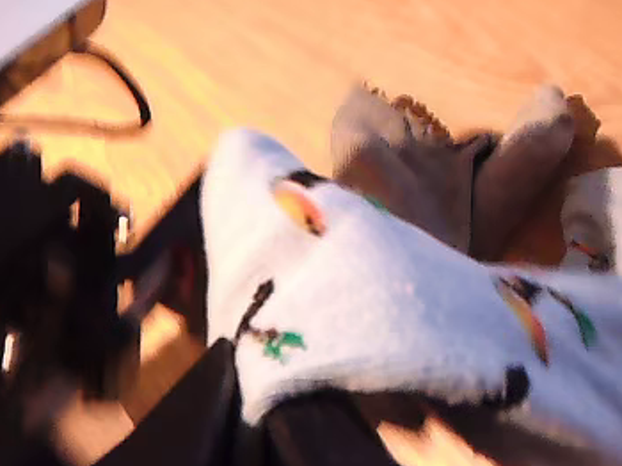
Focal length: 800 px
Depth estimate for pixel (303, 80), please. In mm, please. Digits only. 469
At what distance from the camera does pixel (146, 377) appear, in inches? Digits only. 18.0
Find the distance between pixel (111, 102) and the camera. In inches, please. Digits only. 21.5
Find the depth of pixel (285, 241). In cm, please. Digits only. 11.8
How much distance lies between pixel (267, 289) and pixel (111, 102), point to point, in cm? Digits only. 46.3
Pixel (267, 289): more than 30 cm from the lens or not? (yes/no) no
